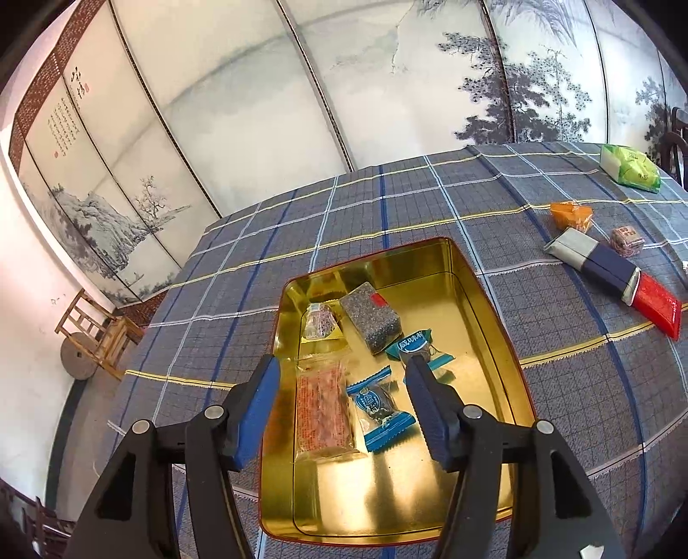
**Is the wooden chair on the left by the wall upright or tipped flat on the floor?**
The wooden chair is standing upright.

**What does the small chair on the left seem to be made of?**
It seems to be made of wood or bamboo.

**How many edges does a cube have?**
12 edges

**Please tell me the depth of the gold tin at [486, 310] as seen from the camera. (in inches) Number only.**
7.0

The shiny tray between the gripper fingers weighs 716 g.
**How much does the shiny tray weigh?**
716 g

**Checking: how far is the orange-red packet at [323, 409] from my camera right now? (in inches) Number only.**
7.4

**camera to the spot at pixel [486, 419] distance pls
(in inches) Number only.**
2.6

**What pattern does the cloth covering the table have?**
It has a checked pattern of crossing lines.

